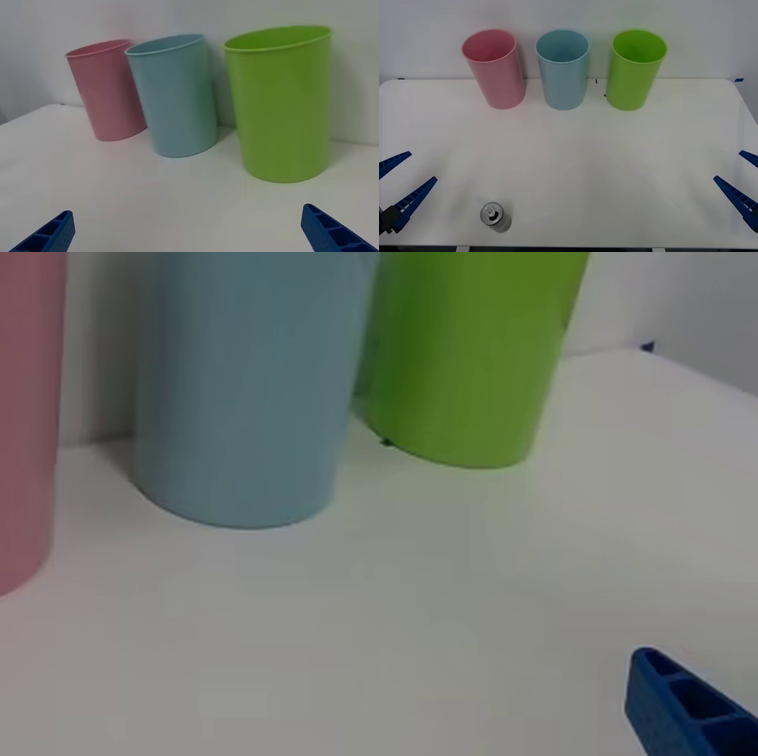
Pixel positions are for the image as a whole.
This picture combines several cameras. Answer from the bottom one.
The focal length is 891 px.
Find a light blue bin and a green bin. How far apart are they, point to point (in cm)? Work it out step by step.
Light blue bin: at (247, 334), depth ~ 54.7 cm
Green bin: at (476, 311), depth ~ 68.7 cm
Difference in the image plane ~ 17.1 cm
Depth difference = 68.7 - 54.7 = 14.0 cm
Total distance = sqrt(difference in the image plane**2 + depth difference**2) = sqrt(17.1**2 + 14.0**2) = 22.1 cm
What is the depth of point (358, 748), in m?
0.44
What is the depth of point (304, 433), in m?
0.59
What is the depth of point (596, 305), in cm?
101.7
